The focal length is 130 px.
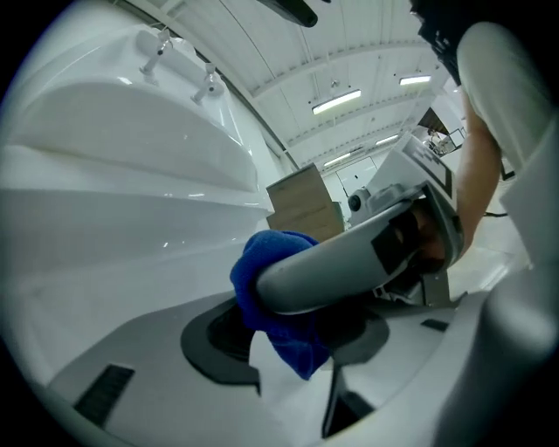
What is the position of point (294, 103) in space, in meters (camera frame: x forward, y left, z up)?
(2.216, -0.293, 2.512)

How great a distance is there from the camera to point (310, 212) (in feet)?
2.824

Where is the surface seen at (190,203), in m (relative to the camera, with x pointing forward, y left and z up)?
(0.086, 0.066, 0.014)

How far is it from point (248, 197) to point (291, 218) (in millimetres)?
763

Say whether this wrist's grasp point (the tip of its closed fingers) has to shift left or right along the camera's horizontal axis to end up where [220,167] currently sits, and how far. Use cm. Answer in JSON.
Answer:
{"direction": "left", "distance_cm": 6.1}

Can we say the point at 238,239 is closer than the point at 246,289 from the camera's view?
No

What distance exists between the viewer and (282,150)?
351.6cm

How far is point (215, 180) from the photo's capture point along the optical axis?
10.7cm

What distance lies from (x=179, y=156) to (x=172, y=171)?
0.036 feet

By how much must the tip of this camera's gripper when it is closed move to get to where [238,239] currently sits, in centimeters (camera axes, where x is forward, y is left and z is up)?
(6.6, 6.7, 2.9)

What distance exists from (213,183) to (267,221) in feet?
2.822

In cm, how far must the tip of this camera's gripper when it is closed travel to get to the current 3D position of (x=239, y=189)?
10.9

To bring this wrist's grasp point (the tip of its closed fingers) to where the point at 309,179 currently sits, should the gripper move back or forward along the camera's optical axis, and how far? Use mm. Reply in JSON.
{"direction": "forward", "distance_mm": 743}

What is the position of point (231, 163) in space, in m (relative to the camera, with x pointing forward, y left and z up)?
(0.114, 0.047, 0.055)

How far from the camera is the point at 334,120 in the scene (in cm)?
285.5

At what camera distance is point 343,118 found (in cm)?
278.4

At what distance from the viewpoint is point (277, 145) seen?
3223 mm

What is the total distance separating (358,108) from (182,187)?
14.390 ft

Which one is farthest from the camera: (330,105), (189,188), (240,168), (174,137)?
(330,105)

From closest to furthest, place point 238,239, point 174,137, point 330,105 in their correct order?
1. point 174,137
2. point 238,239
3. point 330,105

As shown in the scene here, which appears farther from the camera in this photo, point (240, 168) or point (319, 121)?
point (319, 121)

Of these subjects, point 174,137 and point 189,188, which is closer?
point 174,137

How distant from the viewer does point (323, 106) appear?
2.140 meters

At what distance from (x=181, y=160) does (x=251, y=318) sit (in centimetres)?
11.1

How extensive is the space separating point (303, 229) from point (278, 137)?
3085 millimetres

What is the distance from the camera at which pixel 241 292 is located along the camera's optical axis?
6.9 cm

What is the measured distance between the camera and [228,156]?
10.8cm
